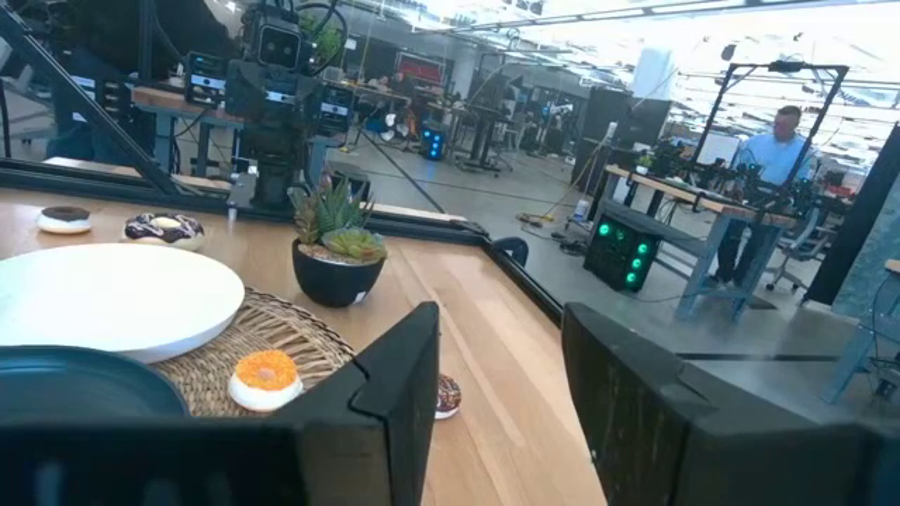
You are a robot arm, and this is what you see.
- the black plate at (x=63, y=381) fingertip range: 29.9 cm
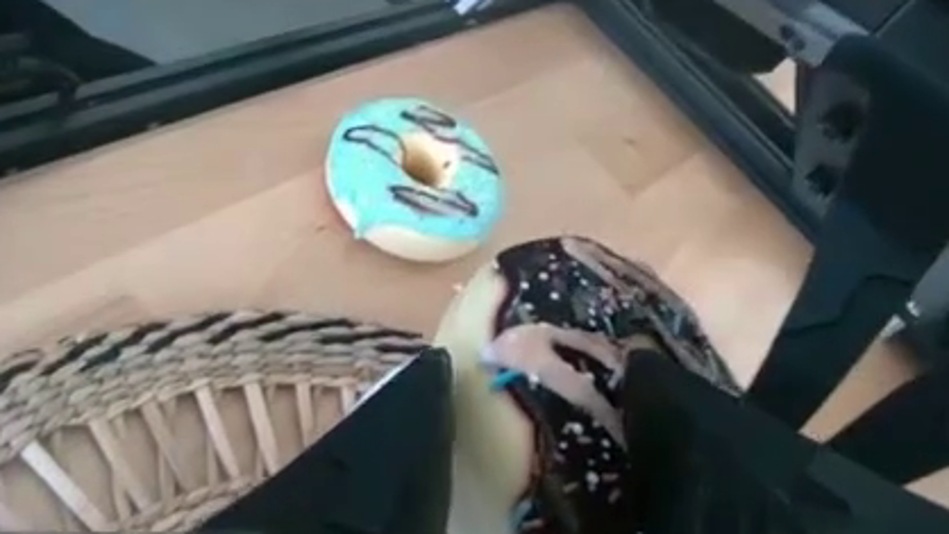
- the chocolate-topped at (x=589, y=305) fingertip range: 1.8 cm
